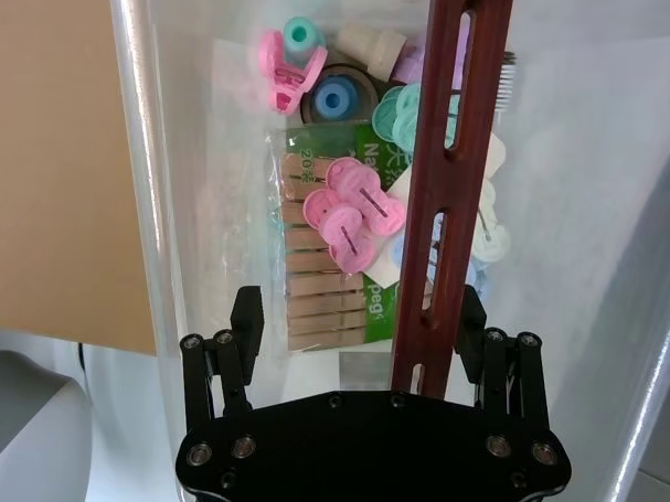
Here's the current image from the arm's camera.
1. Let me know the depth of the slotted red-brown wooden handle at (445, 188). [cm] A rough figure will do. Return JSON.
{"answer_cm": 12}
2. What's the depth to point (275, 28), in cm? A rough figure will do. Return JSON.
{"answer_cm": 25}
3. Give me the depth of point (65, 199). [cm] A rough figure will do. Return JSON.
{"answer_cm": 34}
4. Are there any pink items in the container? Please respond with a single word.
Yes
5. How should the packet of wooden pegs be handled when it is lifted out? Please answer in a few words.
Gently, without tearing the plastic packaging.
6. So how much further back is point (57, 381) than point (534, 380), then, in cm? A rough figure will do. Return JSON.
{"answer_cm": 30}
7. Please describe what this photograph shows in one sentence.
A black two-fingered gripper is positioned over a translucent plastic bin holding a slotted reddish-brown bar, a packet of wooden clothes pegs, and assorted pastel-coloured plastic items.
